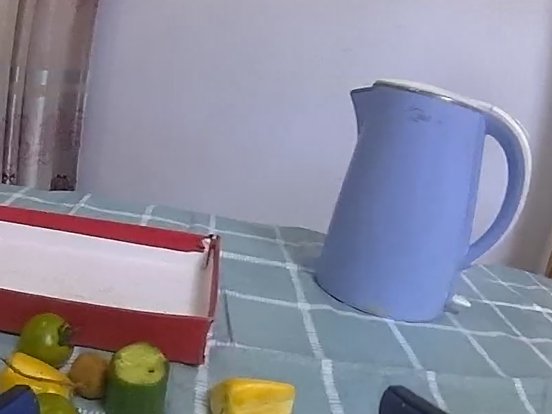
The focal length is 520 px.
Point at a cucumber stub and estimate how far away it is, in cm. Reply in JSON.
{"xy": [139, 368], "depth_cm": 27.2}
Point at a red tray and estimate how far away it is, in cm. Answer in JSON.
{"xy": [127, 283], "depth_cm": 45.0}
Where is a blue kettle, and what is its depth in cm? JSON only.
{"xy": [396, 252], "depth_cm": 47.8}
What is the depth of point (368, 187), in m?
0.49
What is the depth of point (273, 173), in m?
1.29
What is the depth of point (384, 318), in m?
0.48
